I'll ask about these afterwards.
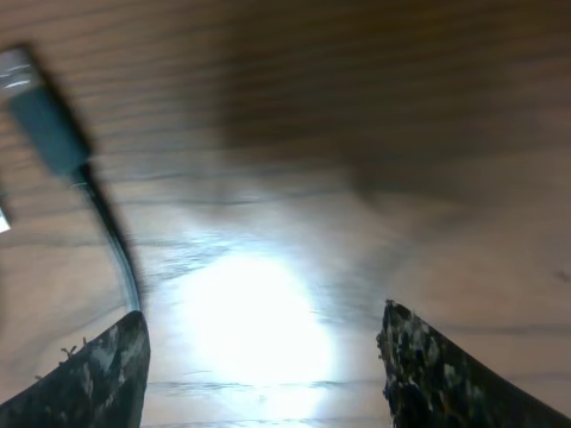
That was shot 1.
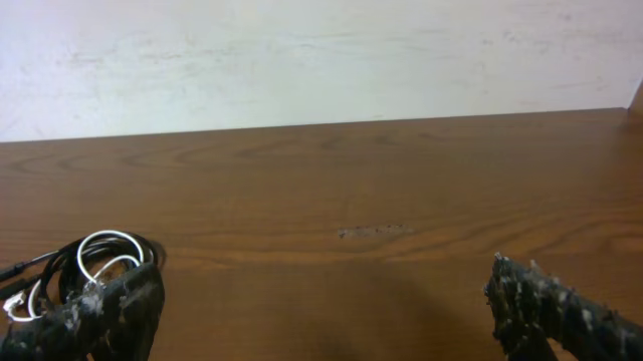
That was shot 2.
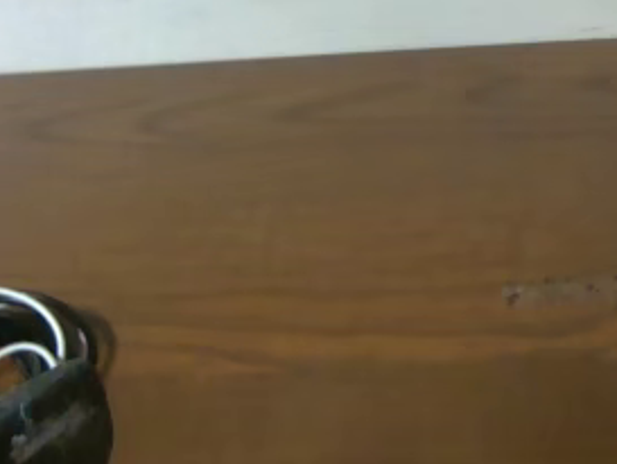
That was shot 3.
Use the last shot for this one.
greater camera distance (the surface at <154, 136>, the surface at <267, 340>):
the surface at <154, 136>
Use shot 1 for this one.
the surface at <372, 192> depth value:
0.13 m
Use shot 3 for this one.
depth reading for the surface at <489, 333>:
0.33 m
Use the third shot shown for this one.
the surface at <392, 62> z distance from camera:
0.58 m
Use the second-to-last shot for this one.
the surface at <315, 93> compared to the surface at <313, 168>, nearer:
the surface at <313, 168>
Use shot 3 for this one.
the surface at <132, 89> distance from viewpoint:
0.61 m
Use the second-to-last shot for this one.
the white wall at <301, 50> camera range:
0.53 m
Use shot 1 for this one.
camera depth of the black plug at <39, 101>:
0.12 m
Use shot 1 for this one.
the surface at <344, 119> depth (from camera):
0.13 m
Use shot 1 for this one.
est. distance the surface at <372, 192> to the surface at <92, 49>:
0.10 m
